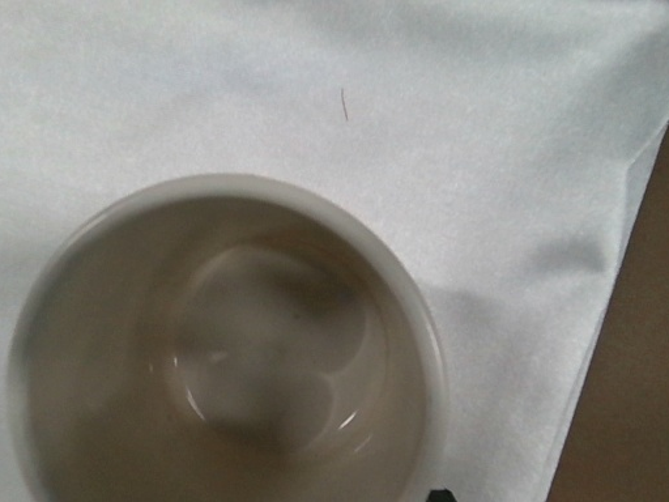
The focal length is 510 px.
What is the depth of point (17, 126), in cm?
19.3
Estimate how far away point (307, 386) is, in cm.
18.6
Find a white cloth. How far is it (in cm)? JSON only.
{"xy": [495, 144], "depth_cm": 17.8}
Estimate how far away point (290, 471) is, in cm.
17.8
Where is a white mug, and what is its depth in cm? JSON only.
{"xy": [228, 398], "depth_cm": 18.8}
